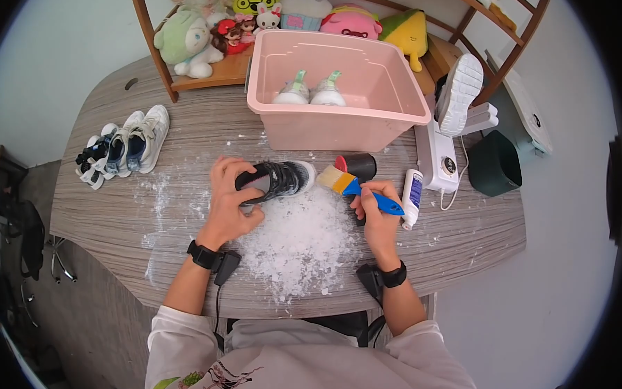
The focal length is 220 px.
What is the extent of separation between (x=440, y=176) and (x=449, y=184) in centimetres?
3.9

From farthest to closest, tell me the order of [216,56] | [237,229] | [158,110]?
[216,56]
[158,110]
[237,229]

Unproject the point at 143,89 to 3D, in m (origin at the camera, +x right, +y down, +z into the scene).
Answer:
(-0.536, -0.341, 0.470)

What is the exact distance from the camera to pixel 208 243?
1.095 feet

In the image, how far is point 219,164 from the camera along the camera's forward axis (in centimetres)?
33.8

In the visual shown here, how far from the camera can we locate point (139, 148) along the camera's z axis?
0.356 metres

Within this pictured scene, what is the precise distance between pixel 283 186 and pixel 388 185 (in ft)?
0.587

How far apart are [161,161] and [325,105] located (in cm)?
40.2

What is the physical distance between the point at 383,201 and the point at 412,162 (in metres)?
0.258

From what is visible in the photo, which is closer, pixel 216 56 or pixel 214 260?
pixel 214 260

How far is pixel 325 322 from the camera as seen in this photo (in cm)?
48.3

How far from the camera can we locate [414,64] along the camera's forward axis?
55.0 cm

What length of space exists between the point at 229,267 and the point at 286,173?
20.2 cm

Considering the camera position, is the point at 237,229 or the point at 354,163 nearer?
the point at 237,229

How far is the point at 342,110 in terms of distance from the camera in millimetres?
305

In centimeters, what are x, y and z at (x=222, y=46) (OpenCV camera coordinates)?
(-24.4, -41.9, 46.1)

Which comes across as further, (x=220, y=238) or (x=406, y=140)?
(x=406, y=140)

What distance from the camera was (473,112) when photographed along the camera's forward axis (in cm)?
39.2

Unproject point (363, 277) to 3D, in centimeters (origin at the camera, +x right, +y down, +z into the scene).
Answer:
(10.1, 15.5, 37.4)

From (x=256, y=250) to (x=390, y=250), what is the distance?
251mm

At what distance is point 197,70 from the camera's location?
41.8cm

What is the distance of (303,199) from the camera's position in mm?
445

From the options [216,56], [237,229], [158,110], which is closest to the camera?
[237,229]
